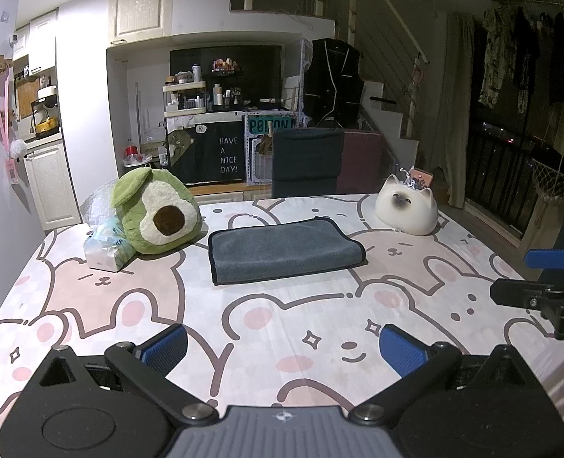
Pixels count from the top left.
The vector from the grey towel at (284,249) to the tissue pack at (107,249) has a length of 36.2cm.
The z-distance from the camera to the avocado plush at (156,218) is 55.6cm.
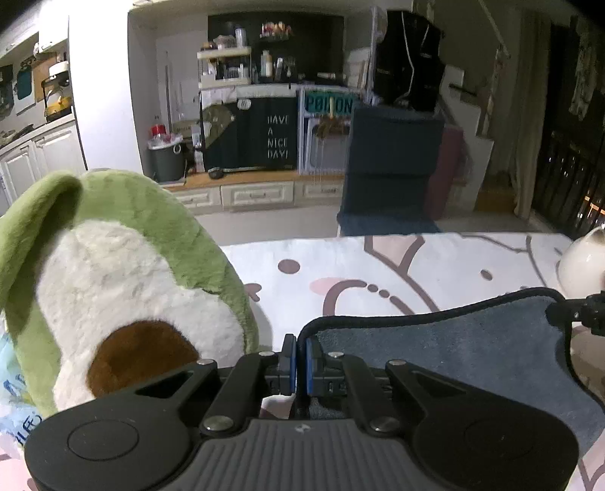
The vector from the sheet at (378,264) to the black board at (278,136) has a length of 160.7cm.
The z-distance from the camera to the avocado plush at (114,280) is 12.6cm.
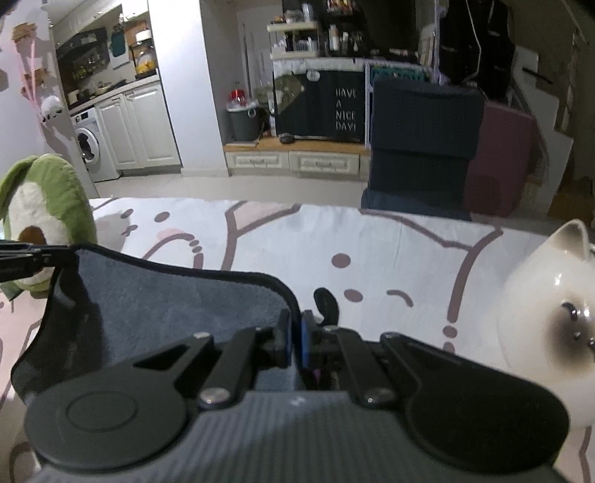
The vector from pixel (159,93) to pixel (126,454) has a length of 231.9cm.
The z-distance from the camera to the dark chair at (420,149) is 81.0cm.
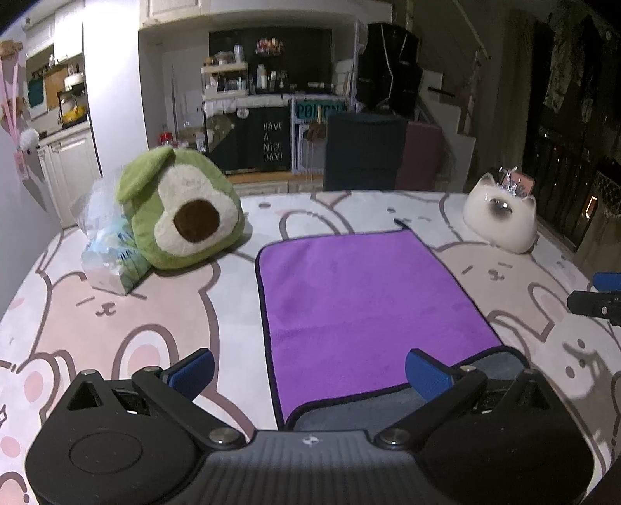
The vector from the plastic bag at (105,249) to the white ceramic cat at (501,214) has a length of 68.0cm.
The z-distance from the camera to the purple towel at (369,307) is 36.1cm.
